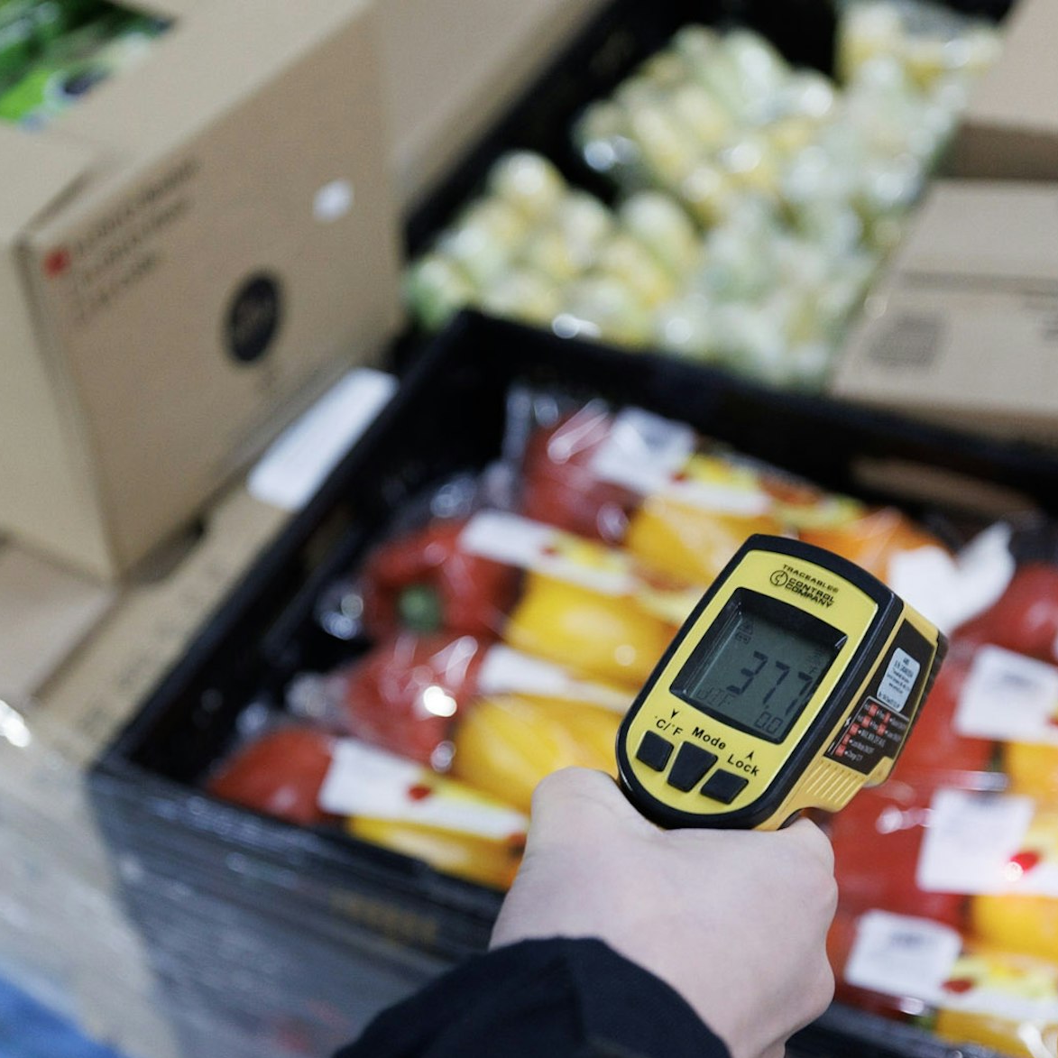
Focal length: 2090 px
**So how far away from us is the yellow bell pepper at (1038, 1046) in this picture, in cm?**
72.2

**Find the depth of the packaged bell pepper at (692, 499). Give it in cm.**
91.5

